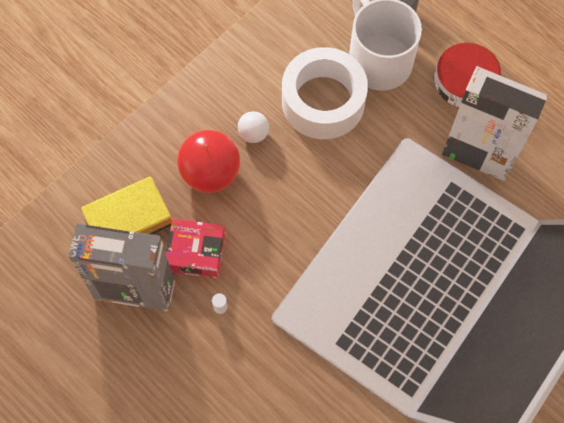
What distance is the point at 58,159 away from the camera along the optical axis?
2058 mm

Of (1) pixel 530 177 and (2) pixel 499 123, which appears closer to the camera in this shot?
(2) pixel 499 123

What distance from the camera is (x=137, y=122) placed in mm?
1330

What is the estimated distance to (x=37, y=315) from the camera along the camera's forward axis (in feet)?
4.047

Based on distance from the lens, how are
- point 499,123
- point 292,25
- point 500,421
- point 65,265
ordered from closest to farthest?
point 500,421, point 499,123, point 65,265, point 292,25

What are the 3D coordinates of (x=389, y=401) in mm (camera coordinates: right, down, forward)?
(128, 225, 1186)

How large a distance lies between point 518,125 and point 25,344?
0.646 metres

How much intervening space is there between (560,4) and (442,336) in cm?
123.0

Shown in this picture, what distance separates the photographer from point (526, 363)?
1.084m

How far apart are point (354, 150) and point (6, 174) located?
0.983m

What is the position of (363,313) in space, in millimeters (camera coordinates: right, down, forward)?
(100, 125, 1224)

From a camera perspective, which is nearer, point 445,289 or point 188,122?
point 445,289

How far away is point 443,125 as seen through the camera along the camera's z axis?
1.331 metres

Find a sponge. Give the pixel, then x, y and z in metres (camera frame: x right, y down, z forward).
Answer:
(130, 210), at (-0.190, -0.002, 1.254)

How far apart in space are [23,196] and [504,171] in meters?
1.104

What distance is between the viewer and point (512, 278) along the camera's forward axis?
1220 millimetres

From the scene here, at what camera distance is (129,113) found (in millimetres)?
2098

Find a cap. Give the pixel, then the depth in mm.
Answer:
[219,303], 1209 mm

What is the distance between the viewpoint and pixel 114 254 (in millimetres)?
1084
